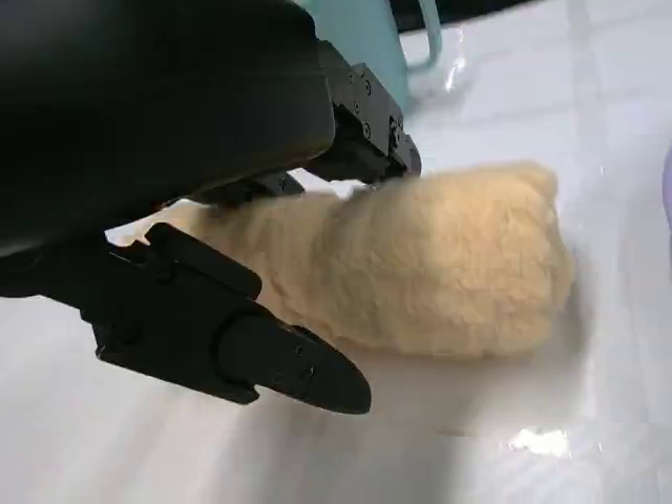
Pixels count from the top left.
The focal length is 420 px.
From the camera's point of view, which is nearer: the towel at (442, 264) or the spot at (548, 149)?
The towel at (442, 264) is closer.
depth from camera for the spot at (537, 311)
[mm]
Looks like 119 mm.
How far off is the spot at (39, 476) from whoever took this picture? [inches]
About 8.1 in from the camera.
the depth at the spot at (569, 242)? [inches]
I'd estimate 6.6 in.
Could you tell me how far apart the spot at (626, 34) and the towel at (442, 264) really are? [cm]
I'd say 24.6 cm.
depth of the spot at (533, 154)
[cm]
Approximately 21.3 cm.
